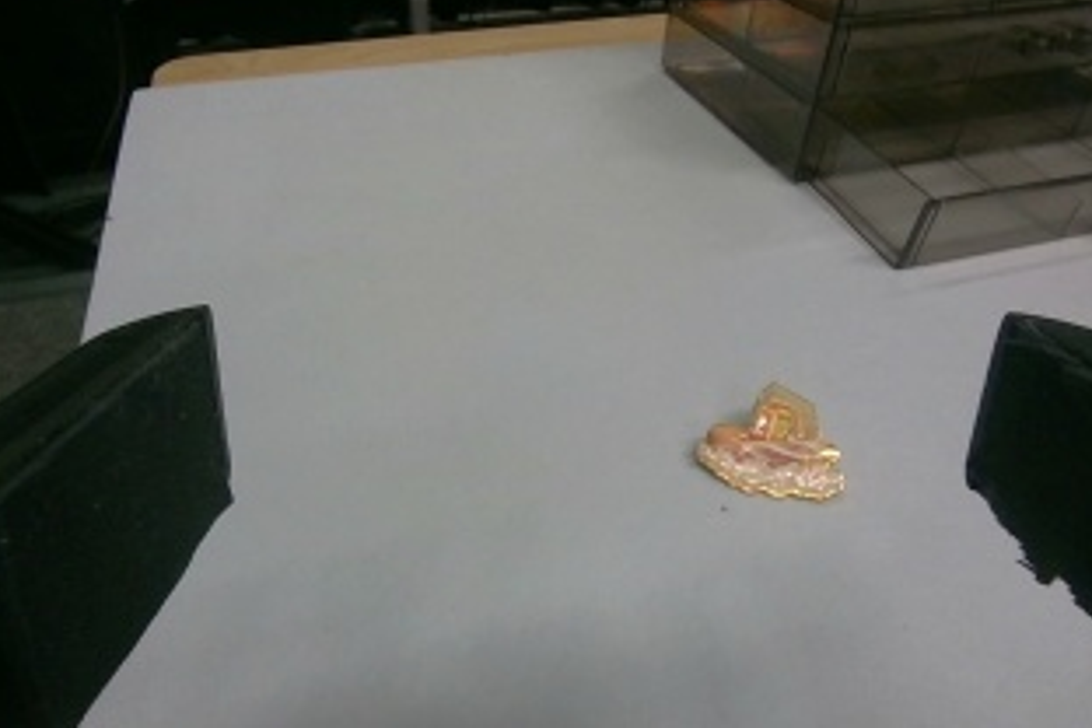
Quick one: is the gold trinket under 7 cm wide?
Yes.

